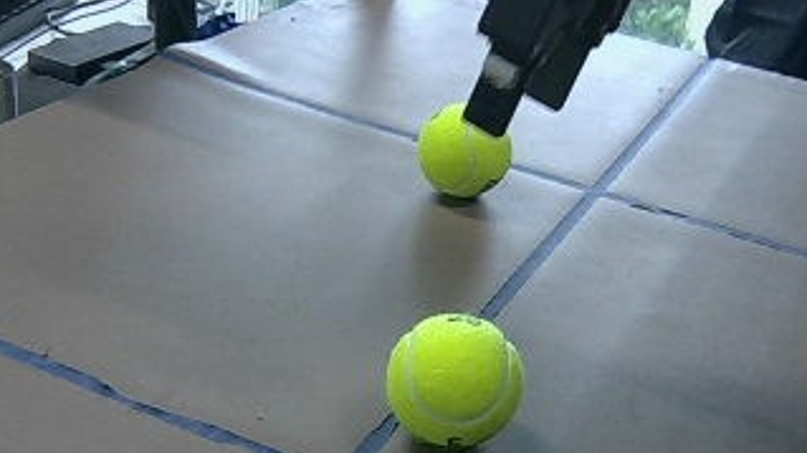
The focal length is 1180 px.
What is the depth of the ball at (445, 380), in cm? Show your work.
Actual size: about 6.6 cm
Endpoints: (388, 380), (522, 380)
Size in the image = 522 - 388 = 134 px
Depth = focal length * actual size / size in the image = 1180 * 6.6 / 134 = 58.1 cm
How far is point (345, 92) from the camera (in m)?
1.01
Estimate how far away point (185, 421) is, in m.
0.59
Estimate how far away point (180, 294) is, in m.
0.69
